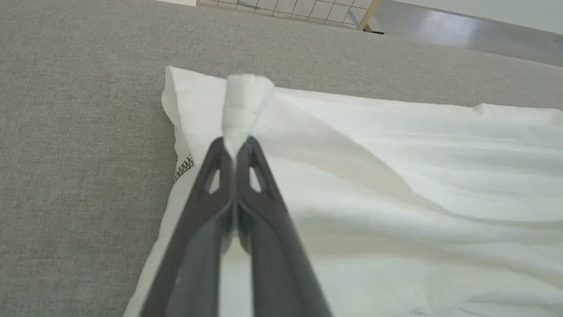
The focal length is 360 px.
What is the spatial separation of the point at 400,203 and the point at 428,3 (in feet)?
3.87

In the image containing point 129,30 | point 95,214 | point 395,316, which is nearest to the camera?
point 95,214

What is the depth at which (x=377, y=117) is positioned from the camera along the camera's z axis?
0.27m

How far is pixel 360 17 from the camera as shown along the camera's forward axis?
38.17 inches

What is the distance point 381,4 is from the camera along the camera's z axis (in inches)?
47.15

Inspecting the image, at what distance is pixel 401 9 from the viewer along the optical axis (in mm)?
1225

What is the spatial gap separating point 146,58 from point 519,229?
0.988 feet

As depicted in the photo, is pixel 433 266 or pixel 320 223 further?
pixel 433 266

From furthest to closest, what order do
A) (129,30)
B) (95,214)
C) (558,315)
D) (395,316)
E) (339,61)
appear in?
(339,61)
(129,30)
(558,315)
(395,316)
(95,214)

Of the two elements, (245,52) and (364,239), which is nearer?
(364,239)

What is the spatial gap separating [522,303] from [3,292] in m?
0.30

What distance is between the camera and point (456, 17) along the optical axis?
1327 mm

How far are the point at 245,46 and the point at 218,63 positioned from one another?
0.133 ft

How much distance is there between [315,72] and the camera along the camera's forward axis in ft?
1.11

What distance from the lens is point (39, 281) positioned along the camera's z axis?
17.1 centimetres

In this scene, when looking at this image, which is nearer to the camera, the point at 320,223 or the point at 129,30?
the point at 320,223

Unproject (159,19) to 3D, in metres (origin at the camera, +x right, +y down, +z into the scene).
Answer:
(-0.117, -0.135, 0.321)

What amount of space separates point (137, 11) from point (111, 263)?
0.806 ft

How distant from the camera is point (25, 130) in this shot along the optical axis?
212 millimetres

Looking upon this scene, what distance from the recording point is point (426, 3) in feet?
3.95

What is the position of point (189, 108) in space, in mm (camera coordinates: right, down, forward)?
(-57, -31, 213)

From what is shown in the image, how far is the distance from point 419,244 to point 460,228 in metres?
0.03

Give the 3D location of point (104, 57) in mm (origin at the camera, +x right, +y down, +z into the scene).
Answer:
(-146, -84, 270)
